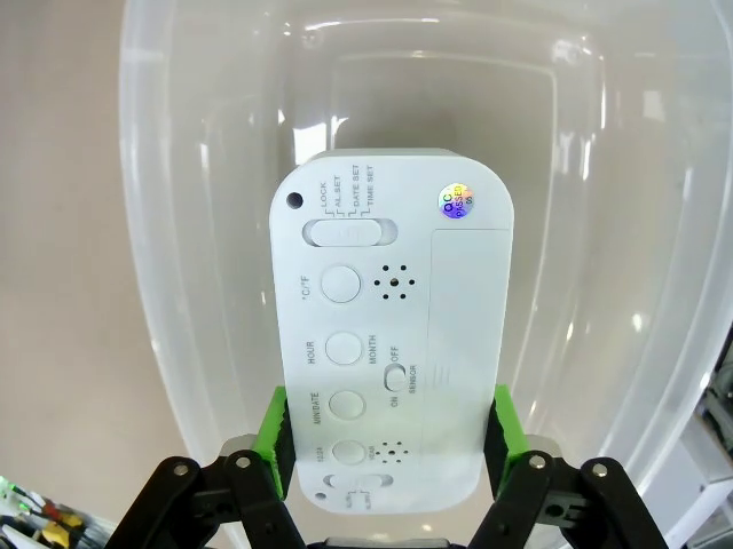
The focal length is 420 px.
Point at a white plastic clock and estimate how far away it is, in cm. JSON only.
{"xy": [393, 239], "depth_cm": 10.4}
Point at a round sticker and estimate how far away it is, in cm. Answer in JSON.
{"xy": [456, 197], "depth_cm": 10.0}
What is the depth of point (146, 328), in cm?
24.8
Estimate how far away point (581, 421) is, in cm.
26.1
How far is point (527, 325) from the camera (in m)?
0.239
